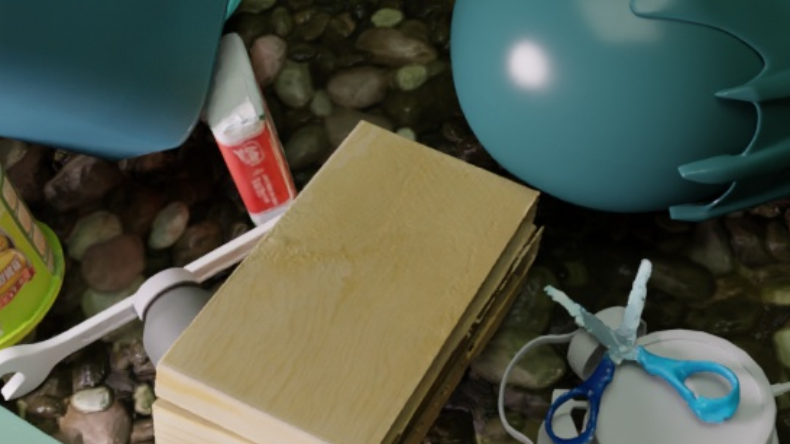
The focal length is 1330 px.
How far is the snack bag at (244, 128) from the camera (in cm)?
85.5
